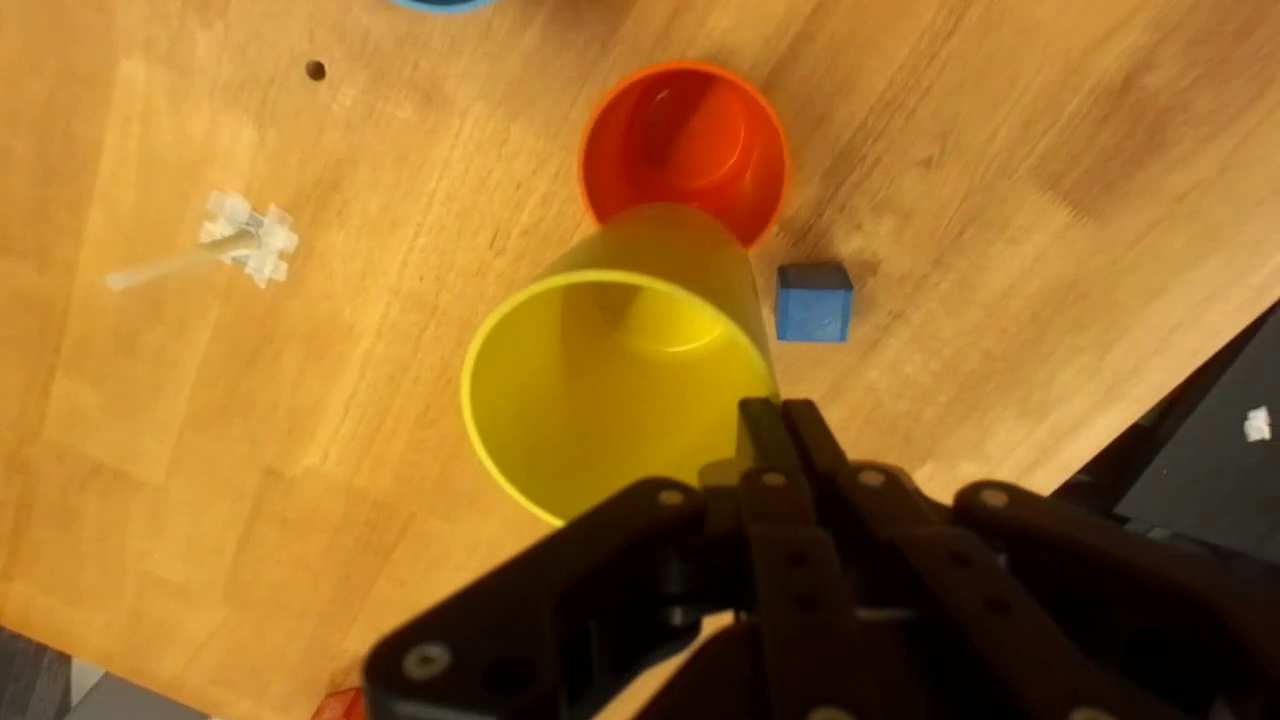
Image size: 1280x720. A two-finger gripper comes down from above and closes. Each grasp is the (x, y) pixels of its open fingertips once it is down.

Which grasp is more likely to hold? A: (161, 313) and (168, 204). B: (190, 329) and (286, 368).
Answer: A

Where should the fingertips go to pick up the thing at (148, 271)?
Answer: [[133, 264], [197, 280]]

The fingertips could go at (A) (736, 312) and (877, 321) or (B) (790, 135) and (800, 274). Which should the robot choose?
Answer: A

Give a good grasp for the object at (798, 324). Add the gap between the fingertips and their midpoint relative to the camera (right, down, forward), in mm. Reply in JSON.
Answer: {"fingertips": [[754, 294], [863, 297]], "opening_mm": 54, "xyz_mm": [83, -34, 367]}

